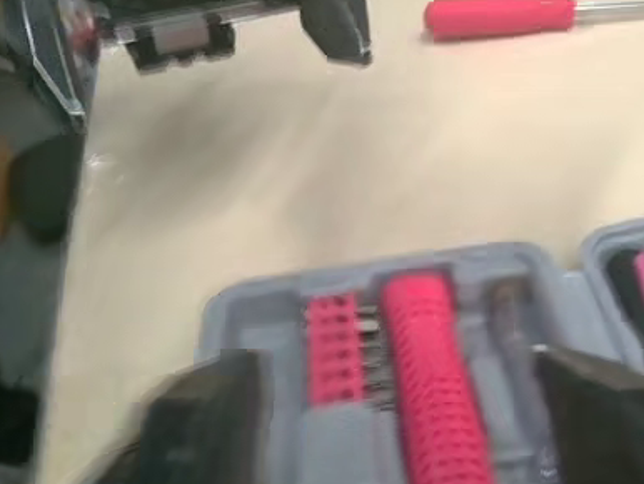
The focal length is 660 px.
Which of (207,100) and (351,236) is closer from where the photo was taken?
(351,236)

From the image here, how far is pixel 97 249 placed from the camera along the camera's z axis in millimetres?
295

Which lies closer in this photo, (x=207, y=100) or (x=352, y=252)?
(x=352, y=252)

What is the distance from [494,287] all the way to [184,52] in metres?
0.135

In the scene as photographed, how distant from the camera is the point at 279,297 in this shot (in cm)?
22.7

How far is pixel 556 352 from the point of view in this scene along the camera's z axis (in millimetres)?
95

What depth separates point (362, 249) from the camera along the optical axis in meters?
0.261

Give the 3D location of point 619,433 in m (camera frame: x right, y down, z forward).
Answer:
(0.032, 0.021, 0.068)

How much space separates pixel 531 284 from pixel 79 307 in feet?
0.577

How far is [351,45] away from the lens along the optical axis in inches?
7.70

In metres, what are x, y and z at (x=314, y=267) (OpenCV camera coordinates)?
(-0.003, 0.011, 0.258)

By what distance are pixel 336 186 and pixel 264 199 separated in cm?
3.3

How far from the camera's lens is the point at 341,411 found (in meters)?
0.184

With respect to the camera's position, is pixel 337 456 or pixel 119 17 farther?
pixel 119 17

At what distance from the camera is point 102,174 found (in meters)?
0.345

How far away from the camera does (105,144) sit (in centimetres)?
36.9

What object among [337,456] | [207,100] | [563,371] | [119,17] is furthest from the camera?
[207,100]

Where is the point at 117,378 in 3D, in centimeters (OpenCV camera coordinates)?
(-7.3, 4.9, 23.3)

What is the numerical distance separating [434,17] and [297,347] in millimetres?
250

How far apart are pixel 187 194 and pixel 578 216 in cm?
17.6

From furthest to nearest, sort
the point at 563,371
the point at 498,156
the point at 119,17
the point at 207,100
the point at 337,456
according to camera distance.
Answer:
the point at 207,100 > the point at 498,156 > the point at 119,17 > the point at 337,456 > the point at 563,371

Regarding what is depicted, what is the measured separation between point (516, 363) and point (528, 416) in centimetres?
1.9

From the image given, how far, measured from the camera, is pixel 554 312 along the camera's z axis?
0.199 metres
